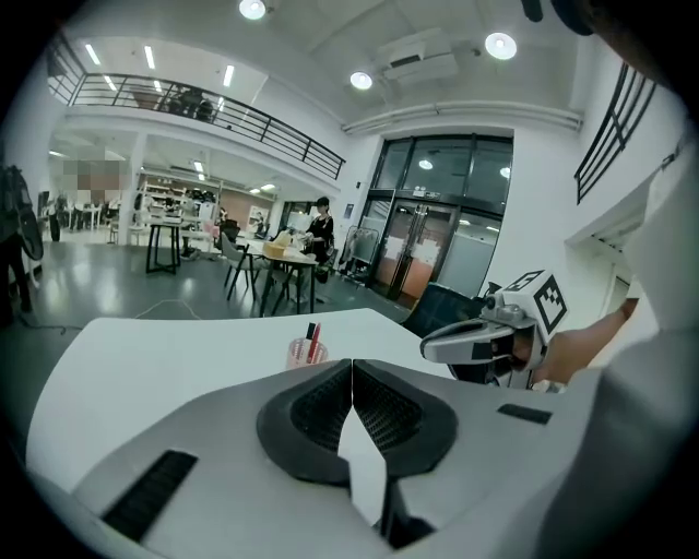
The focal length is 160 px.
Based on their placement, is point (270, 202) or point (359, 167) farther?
point (270, 202)

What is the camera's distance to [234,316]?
5.191 feet

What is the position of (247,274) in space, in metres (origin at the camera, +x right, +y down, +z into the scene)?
(-1.660, -0.061, 2.414)

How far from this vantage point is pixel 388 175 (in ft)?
14.008

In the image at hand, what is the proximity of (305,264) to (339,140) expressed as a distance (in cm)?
499.1

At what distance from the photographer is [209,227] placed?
3.262 meters

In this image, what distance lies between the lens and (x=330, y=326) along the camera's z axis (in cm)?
64.9

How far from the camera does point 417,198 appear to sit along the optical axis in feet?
11.775

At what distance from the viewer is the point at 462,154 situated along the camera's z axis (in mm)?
2930

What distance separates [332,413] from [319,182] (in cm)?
537.3

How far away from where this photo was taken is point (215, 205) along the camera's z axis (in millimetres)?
3077

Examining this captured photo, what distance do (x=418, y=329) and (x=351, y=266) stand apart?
3.702m

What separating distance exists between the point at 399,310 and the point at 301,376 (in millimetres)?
3661

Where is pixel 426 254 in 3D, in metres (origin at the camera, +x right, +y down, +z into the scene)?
(1.728, -0.534, 3.538)

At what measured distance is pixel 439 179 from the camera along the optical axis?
10.953 feet

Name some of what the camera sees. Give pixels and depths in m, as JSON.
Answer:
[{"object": "holder", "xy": [305, 354], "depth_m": 0.356}]

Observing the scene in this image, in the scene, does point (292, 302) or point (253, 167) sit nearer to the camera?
point (292, 302)
